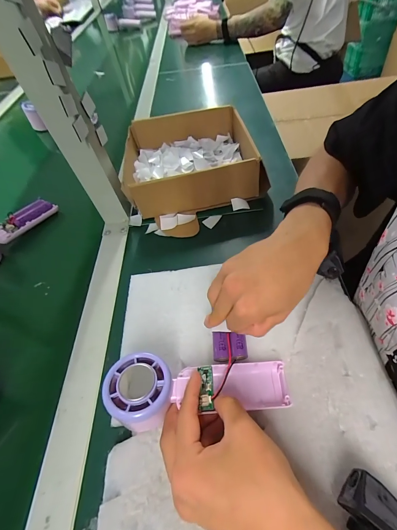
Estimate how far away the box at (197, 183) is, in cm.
48.0
